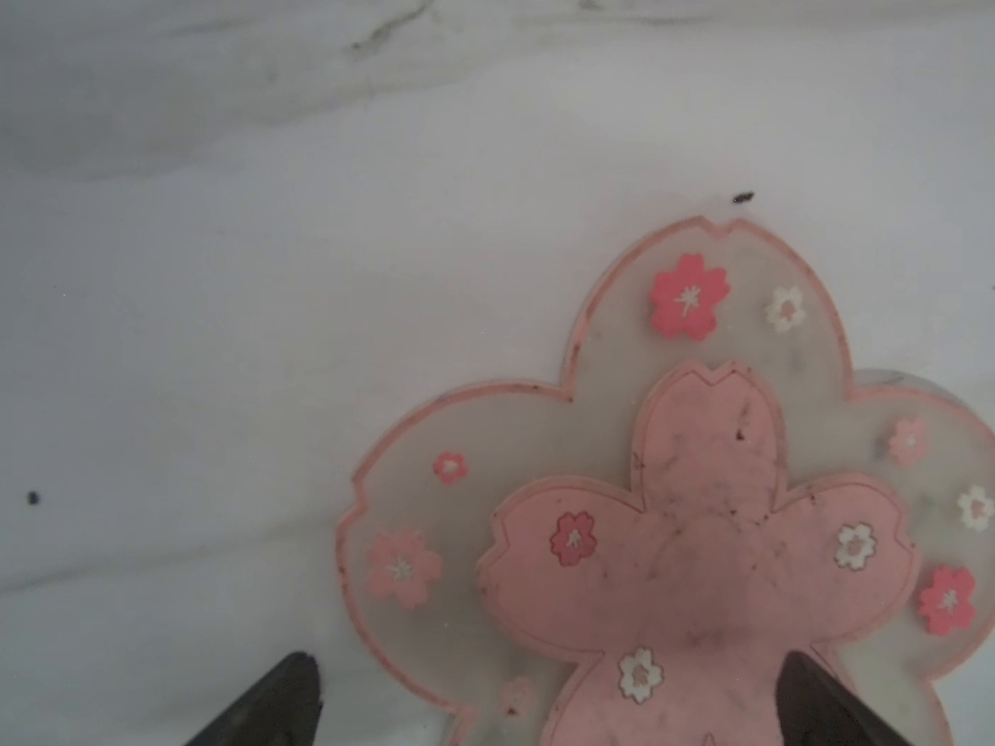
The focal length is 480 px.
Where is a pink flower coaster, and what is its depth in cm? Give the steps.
Position in the image: (698, 559)
Endpoints: (413, 691), (977, 419)
Size in the image = sqrt((977 - 413)**2 + (691 - 419)**2) = 626 px
Actual size ~ 14.0 cm
Depth = focal length * actual size / size in the image = 480 * 14.0 / 626 = 10.7 cm
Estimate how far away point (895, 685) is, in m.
0.111
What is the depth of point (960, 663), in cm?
11.3
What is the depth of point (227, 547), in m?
0.097
